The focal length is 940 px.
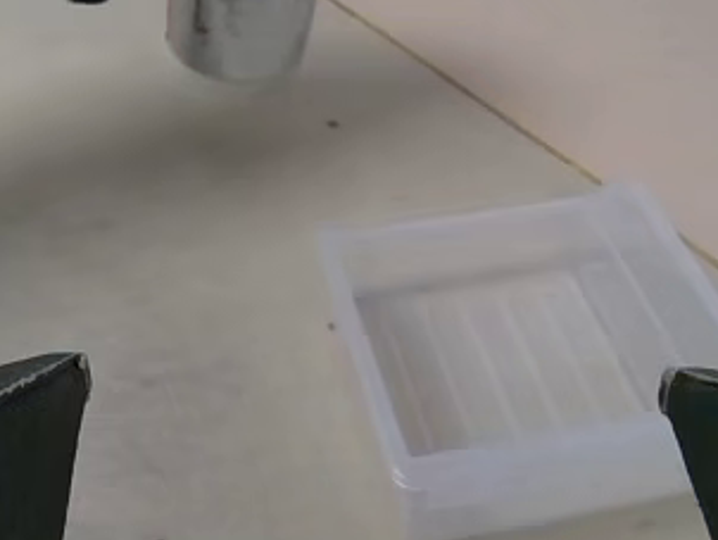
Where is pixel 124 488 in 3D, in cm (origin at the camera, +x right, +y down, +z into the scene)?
(-6.4, 6.0, 25.4)

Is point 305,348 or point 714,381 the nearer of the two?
point 714,381

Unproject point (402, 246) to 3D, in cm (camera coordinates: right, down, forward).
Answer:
(1.5, -0.8, 32.9)

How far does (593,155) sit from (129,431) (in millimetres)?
209

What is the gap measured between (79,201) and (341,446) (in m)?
0.141

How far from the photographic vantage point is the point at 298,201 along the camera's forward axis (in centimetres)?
34.6

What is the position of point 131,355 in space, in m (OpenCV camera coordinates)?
(-0.071, 0.027, 0.289)

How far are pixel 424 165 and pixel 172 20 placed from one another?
108 millimetres

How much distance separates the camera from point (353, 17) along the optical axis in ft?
1.446

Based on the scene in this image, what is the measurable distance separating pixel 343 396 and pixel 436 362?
0.032 metres

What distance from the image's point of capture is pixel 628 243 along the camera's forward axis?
33.3 centimetres

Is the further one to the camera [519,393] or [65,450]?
[519,393]

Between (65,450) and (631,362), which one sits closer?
(65,450)

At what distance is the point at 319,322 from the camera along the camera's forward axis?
305 millimetres

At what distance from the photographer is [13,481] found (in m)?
0.077

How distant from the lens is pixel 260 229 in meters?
0.334

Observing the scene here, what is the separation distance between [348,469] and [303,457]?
1.3cm

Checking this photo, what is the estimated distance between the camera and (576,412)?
28.1cm

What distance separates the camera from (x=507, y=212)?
342 millimetres

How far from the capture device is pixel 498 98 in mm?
399

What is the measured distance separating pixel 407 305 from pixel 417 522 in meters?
0.081
